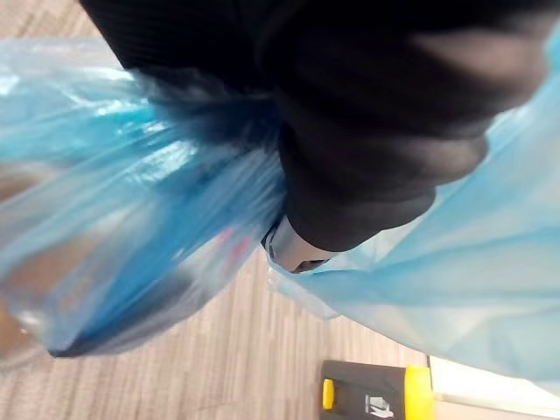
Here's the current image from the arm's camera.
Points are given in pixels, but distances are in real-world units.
[INFO] the spot at 188,233–the spot at 179,309 distance: 4 centimetres
[INFO] the spot at 188,233 distance from lens: 10 centimetres
[INFO] the spot at 141,266 depth value: 9 centimetres
